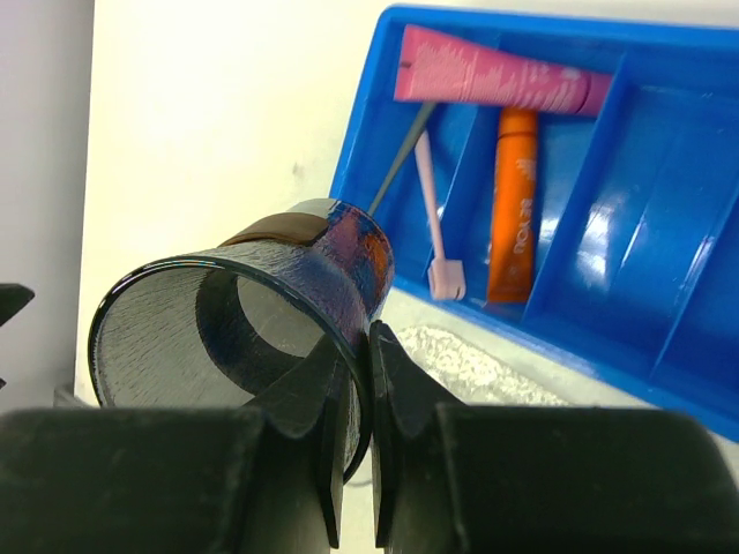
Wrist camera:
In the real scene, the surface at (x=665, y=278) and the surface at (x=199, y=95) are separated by 561 millimetres, point to point.
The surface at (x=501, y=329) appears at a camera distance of 296 millimetres.
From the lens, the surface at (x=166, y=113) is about 630 millimetres away.
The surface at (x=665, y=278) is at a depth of 310 millimetres.
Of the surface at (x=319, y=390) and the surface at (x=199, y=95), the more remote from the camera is the surface at (x=199, y=95).
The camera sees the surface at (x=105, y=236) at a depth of 734 millimetres.
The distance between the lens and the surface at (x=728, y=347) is 294 millimetres.
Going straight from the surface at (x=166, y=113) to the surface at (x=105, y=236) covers 241 millimetres.
